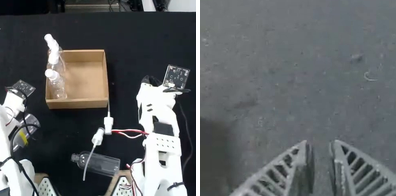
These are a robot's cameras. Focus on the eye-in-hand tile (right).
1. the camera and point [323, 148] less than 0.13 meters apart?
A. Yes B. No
B
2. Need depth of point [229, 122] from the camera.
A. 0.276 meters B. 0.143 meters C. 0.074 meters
A
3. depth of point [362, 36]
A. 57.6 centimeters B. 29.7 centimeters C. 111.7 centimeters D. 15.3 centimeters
B
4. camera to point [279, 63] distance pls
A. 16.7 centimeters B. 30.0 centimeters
B
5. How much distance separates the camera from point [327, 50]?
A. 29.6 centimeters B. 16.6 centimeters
A
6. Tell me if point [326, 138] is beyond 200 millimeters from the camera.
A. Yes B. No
A
